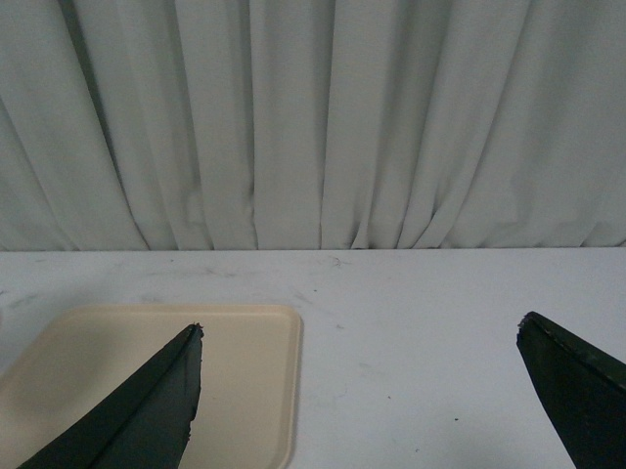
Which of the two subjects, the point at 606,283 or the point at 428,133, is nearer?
the point at 428,133

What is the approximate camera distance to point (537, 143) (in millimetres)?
507

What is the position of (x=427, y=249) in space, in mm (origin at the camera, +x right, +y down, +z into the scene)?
(182, 16, 621)

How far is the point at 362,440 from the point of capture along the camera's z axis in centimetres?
34.8

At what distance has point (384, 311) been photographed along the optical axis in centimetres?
49.9

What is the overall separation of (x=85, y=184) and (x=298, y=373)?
399 millimetres

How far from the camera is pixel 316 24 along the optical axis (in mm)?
426

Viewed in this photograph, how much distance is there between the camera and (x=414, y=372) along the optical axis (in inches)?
16.25

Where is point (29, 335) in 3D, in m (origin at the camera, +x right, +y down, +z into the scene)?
(-0.347, 0.118, 0.472)

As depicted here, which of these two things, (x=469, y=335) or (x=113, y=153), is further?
(x=113, y=153)

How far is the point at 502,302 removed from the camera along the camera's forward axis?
50.8 centimetres

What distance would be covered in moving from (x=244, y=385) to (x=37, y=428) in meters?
0.19

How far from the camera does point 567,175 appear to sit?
52.8 centimetres

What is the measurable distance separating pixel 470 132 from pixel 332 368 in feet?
1.10

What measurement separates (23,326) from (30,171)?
213 millimetres

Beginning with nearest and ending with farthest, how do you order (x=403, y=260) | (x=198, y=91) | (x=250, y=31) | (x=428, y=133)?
(x=250, y=31), (x=198, y=91), (x=428, y=133), (x=403, y=260)

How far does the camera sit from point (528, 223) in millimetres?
583
